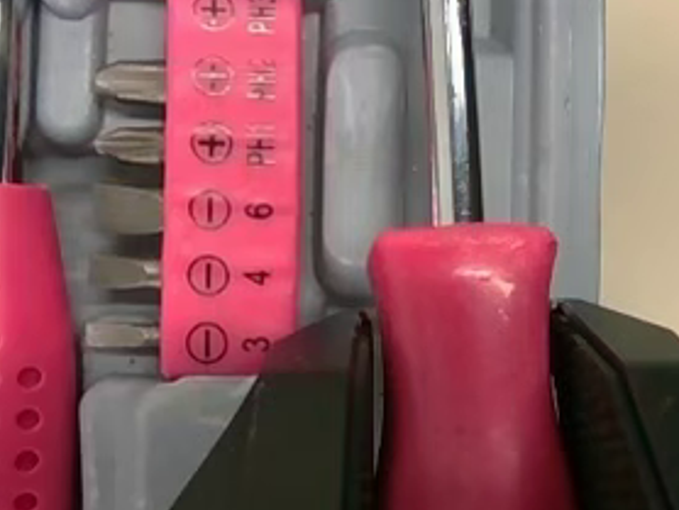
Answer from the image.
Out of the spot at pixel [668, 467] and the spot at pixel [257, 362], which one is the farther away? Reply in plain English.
In this photo, of the spot at pixel [668, 467] and the spot at pixel [257, 362], the more distant one is the spot at pixel [257, 362].
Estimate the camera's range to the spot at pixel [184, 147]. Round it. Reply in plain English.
From the look of it, the spot at pixel [184, 147] is 4 in from the camera.
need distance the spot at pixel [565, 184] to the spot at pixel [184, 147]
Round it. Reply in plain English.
The spot at pixel [184, 147] lies at a distance from the spot at pixel [565, 184] of about 2 in.
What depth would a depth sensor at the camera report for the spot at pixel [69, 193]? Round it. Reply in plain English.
The photo places the spot at pixel [69, 193] at a depth of 5 in.
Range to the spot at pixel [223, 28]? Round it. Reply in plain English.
The depth of the spot at pixel [223, 28] is 4 in.
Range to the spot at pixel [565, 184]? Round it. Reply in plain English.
In this image, the depth of the spot at pixel [565, 184] is roughly 5 in.
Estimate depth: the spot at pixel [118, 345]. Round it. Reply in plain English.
Relative to the camera, the spot at pixel [118, 345] sits at a depth of 4 in.
